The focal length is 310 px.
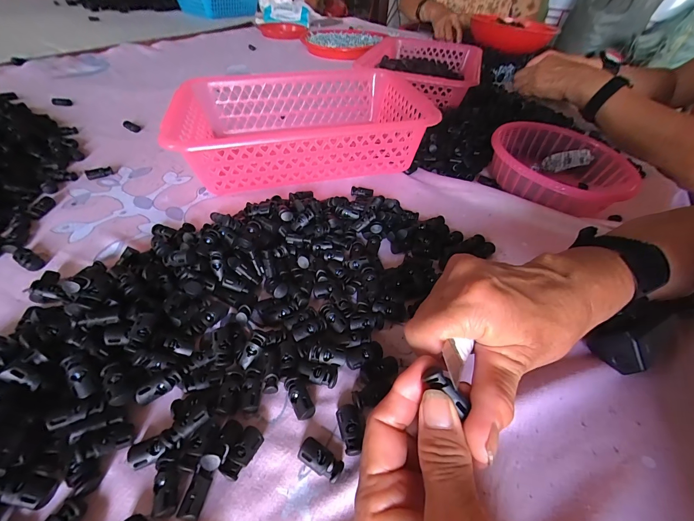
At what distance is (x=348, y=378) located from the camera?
0.732 feet

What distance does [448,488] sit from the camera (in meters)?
0.13

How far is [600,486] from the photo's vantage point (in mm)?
184

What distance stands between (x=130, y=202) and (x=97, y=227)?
0.151ft

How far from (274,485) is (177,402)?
81 millimetres

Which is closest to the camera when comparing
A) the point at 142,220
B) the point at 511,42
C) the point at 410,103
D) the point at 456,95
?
the point at 142,220

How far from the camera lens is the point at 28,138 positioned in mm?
390

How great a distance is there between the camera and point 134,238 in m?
0.31

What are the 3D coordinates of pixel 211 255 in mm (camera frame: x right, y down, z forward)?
(-115, -4, 264)

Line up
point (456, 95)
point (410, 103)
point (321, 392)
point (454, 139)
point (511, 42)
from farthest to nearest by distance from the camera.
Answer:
point (511, 42) → point (456, 95) → point (454, 139) → point (410, 103) → point (321, 392)

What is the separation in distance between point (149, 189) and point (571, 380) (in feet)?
1.50

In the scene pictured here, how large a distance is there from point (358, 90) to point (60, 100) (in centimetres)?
48.6

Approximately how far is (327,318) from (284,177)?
0.19 m

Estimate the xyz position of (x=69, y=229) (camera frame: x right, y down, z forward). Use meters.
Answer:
(-0.279, -0.031, 0.312)

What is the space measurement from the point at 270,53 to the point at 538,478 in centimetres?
101.7

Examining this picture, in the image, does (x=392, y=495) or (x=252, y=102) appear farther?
(x=252, y=102)

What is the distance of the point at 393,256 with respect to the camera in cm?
31.7

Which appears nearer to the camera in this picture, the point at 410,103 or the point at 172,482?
the point at 172,482

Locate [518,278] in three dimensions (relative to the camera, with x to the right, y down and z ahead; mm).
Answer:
(106, 11, 192)

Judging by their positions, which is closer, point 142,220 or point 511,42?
point 142,220

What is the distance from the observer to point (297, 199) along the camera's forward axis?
343 millimetres

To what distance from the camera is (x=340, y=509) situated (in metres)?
0.17

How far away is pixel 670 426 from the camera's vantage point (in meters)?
0.21
